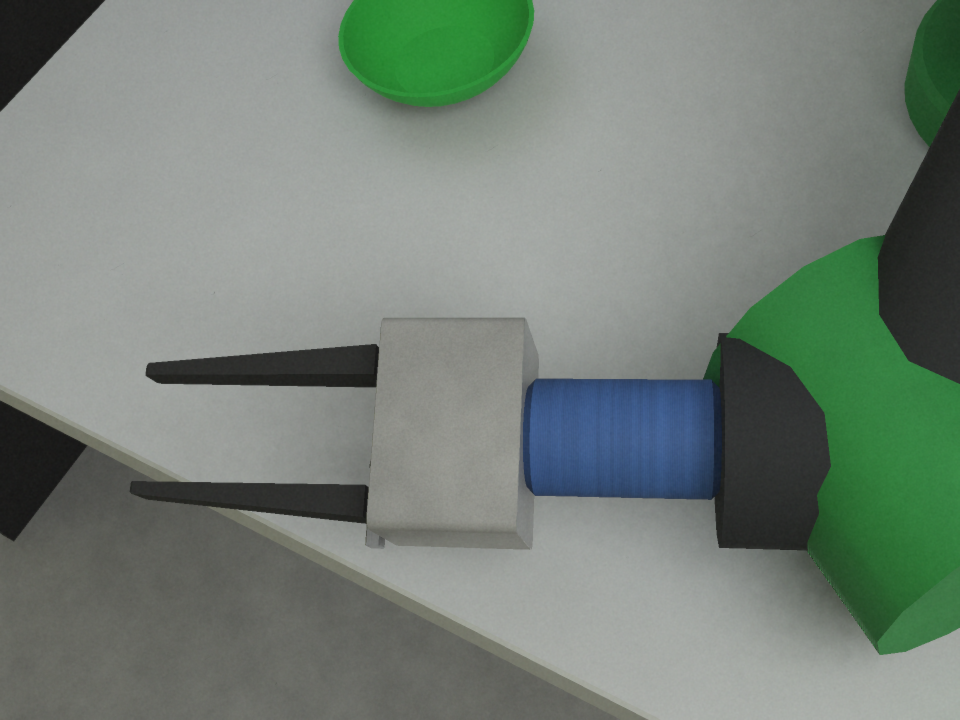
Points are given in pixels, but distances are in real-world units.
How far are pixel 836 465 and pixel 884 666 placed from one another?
0.121m

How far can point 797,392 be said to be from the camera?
404mm

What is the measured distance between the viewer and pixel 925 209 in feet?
1.299

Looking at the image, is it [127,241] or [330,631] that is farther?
[330,631]

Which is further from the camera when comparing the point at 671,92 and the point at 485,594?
the point at 671,92

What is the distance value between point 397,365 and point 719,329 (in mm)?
193

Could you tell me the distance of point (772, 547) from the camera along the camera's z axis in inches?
17.02

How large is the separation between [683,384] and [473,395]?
0.081 metres

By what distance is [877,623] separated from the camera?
392mm

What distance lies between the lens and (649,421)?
1.398 feet

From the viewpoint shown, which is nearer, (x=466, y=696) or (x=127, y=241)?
(x=127, y=241)

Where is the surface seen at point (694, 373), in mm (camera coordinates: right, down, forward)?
(104, 7, 549)

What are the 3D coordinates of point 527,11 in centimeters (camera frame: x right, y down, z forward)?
(2.7, -20.2, 65.3)

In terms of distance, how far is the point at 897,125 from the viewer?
61.0cm

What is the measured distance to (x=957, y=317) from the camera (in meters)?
0.383

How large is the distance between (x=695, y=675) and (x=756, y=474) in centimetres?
11.7

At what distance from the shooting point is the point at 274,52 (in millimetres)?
714
